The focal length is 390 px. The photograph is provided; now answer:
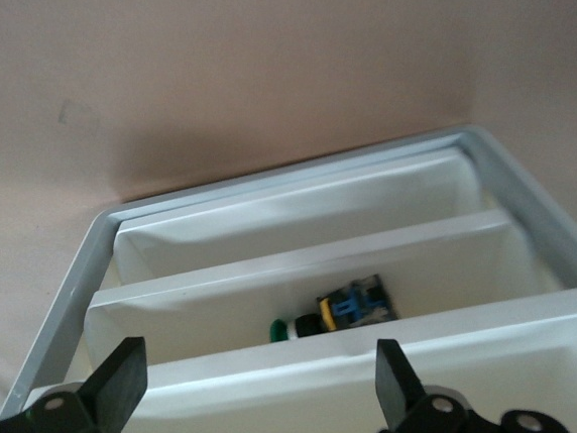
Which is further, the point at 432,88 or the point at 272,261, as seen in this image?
the point at 432,88

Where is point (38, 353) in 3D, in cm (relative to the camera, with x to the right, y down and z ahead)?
(-13.2, 7.3, 20.5)

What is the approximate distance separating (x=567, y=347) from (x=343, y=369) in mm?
103

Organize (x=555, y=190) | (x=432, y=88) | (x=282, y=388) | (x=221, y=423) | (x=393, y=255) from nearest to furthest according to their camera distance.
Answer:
(x=282, y=388), (x=221, y=423), (x=393, y=255), (x=432, y=88), (x=555, y=190)

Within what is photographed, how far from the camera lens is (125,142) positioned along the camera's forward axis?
27.0 cm

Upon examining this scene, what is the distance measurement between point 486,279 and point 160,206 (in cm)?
22.6

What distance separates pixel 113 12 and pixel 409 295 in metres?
0.240

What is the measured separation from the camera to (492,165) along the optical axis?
0.794ft

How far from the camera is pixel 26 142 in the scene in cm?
26.6

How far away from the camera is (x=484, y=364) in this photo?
0.593ft

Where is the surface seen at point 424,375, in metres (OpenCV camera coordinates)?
(0.063, 0.074, 0.181)

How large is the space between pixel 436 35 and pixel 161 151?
0.635ft

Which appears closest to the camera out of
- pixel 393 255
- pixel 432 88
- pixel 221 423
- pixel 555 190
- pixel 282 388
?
pixel 282 388

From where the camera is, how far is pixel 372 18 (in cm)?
22.3

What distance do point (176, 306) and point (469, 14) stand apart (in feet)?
0.802

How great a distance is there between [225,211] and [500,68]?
204 mm

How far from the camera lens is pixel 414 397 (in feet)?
0.380

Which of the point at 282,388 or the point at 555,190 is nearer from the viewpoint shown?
the point at 282,388

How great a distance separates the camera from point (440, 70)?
0.805ft

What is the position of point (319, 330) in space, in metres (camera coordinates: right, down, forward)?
(0.019, 0.069, 0.238)

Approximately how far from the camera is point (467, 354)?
175mm

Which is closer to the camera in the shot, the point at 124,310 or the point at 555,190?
the point at 124,310

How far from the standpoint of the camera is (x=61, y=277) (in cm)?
35.9
